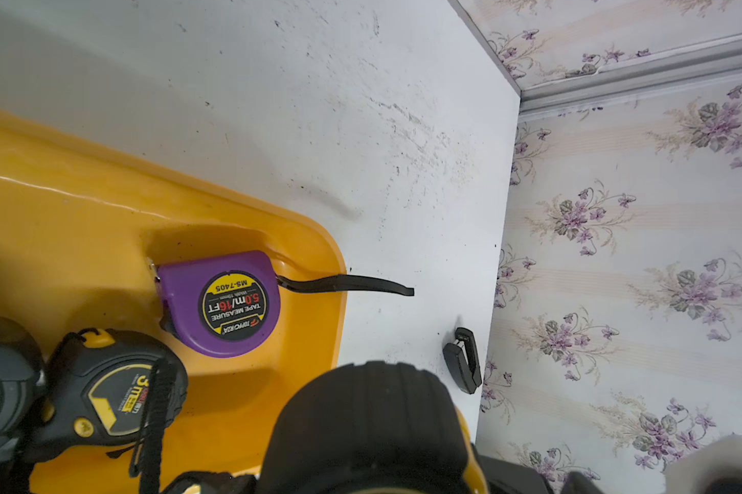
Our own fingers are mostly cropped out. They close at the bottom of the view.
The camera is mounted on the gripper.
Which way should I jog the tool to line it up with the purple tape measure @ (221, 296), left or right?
Going by the photo, left.
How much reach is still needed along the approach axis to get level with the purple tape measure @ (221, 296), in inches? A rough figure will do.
The purple tape measure @ (221, 296): 6 inches.
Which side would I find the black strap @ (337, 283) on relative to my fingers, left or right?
Left, no doubt.
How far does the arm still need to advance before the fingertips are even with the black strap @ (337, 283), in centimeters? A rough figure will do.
18 centimeters.
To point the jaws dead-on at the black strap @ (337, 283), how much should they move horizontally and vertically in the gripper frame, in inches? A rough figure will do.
Move the gripper 2 inches left and 1 inch down.
